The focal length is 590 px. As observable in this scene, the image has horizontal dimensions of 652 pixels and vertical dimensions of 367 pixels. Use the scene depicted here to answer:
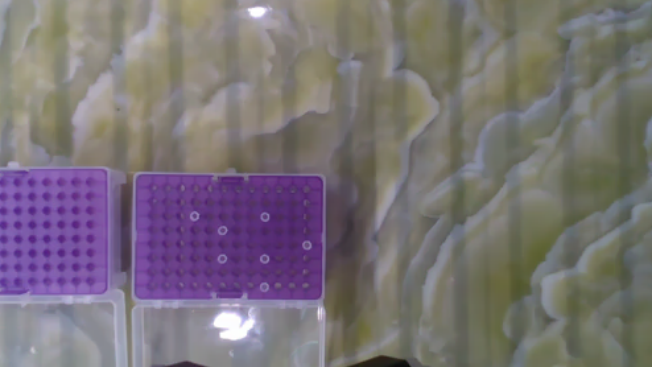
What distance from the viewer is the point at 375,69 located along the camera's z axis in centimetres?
42.8

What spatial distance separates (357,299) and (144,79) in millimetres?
216

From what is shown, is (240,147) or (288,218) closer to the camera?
(288,218)

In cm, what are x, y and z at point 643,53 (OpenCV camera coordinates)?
(22.6, -9.2, 44.2)

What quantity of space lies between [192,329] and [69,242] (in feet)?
0.344

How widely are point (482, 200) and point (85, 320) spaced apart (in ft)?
0.962

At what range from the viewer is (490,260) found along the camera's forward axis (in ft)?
1.411

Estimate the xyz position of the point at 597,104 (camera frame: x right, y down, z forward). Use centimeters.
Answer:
(19.3, -5.6, 43.9)

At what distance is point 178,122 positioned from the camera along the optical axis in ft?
1.372

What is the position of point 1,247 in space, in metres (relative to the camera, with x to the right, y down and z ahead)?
(-0.203, 0.040, 0.364)

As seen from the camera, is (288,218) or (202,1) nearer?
(288,218)

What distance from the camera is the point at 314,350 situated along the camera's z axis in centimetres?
41.9

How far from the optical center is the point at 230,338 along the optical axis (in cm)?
41.5

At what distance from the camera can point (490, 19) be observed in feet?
1.428

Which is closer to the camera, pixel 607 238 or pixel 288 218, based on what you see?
pixel 288 218

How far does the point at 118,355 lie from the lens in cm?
41.0

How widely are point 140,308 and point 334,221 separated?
15.0cm

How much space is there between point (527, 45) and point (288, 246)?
225 millimetres

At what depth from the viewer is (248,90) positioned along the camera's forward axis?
422 mm

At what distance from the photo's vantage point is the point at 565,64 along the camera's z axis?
43.8 cm

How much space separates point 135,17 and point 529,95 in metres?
0.285
